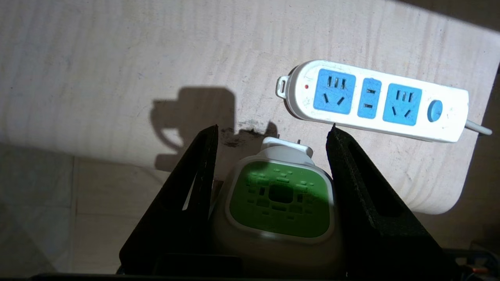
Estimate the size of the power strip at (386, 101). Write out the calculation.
Real size ≈ 18.3 cm
Edges: (277, 83), (467, 115)
Size in pixels = √((467 - 277)² + (115 - 83)²) = 193 px
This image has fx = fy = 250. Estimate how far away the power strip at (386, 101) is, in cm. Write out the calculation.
Distance = focal length × real size / size in pixels = 250 × 18.3 / 193 = 23.7 cm
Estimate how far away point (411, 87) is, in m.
0.228
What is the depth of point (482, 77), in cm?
26.9
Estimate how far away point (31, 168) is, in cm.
92.8
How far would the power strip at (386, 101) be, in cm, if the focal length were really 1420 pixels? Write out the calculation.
Distance = focal length × real size / size in pixels = 1420 × 18.3 / 193 = 134.6 cm
